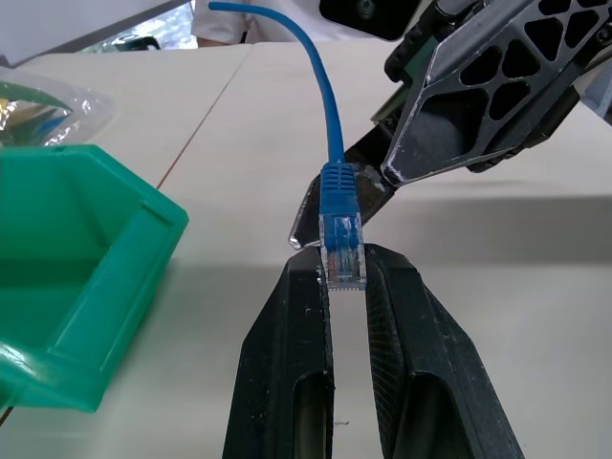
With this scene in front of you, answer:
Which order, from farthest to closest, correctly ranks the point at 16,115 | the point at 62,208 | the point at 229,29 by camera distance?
the point at 229,29 → the point at 16,115 → the point at 62,208

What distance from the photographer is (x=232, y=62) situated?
57.4cm

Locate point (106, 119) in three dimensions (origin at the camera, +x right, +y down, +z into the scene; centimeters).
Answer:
(-23.1, -12.9, 43.2)

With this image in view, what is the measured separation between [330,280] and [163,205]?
0.489 ft

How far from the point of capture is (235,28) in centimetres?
75.3

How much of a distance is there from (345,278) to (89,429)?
14.5cm

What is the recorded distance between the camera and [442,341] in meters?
0.064

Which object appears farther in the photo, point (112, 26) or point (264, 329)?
point (112, 26)

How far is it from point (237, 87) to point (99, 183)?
0.322 metres

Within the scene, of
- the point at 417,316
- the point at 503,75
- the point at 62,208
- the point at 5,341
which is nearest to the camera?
the point at 417,316

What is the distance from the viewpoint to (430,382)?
0.194 feet

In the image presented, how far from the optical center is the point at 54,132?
0.376 meters

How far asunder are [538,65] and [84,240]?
0.241 m

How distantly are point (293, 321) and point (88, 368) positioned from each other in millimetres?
126

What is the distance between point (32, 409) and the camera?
0.169 m

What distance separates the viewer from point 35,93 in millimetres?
372

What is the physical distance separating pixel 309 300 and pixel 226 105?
16.13 inches

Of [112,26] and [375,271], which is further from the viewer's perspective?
[112,26]

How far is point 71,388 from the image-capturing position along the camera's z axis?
0.465 feet

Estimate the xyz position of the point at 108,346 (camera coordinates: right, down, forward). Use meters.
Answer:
(-0.086, 0.050, 0.162)

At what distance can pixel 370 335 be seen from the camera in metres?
0.080

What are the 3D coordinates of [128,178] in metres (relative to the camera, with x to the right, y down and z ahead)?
(-0.095, -0.028, 0.200)

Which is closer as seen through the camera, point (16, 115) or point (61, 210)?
point (61, 210)
